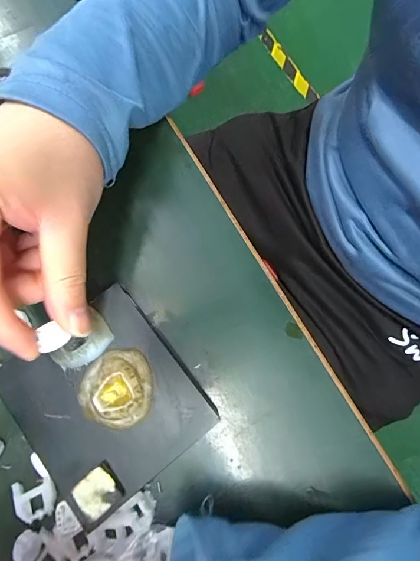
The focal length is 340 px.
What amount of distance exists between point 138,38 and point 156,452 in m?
0.246

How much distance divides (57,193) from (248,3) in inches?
9.95

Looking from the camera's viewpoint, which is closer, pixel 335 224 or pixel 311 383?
pixel 311 383

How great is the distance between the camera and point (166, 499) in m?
0.203

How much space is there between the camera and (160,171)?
0.259 metres

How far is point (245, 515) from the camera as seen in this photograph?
0.192 metres

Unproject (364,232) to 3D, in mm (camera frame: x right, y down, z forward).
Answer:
(154, -47, 339)

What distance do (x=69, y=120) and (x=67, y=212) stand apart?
0.150 feet

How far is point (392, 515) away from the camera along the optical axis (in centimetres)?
19.5

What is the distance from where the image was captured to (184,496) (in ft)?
0.667

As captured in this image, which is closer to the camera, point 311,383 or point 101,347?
point 101,347

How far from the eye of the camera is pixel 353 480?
0.213 m

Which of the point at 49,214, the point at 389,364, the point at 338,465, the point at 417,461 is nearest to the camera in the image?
the point at 49,214

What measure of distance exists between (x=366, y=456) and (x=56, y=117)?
0.881 ft

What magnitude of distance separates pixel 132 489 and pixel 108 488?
1.5 cm

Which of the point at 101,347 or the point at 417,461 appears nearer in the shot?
the point at 101,347

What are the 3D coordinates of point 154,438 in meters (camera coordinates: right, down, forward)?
(-0.032, 0.090, 0.193)

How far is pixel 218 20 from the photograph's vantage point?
27.3cm

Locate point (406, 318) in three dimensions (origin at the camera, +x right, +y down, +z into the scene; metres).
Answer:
(0.221, 0.043, 0.382)

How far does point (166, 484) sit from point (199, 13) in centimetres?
32.6

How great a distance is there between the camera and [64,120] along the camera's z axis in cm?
16.5

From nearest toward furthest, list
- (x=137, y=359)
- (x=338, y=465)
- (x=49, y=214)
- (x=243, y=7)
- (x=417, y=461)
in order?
(x=49, y=214)
(x=137, y=359)
(x=338, y=465)
(x=243, y=7)
(x=417, y=461)

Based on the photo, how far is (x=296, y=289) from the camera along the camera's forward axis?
47.3 cm
